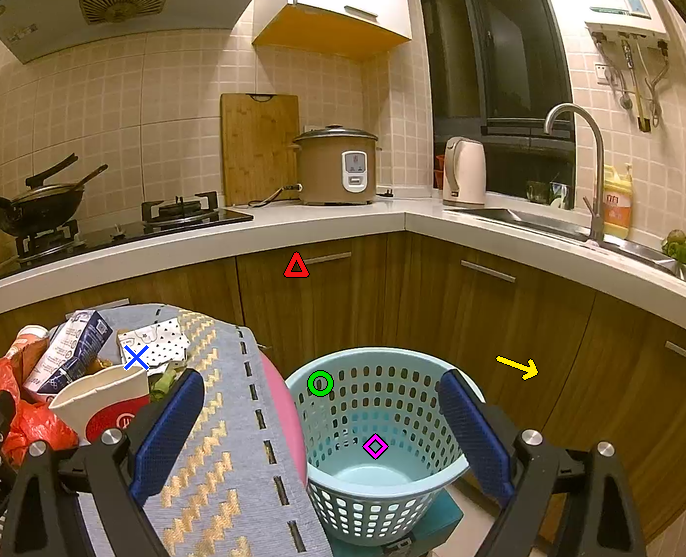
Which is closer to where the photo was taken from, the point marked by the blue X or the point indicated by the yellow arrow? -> point marked by the blue X
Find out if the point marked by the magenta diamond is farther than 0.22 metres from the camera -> yep
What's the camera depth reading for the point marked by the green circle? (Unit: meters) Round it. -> 0.44
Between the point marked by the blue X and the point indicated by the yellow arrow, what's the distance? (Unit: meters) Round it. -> 0.70
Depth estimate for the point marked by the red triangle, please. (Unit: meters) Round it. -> 0.65
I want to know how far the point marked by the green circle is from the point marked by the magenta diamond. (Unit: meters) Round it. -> 0.19
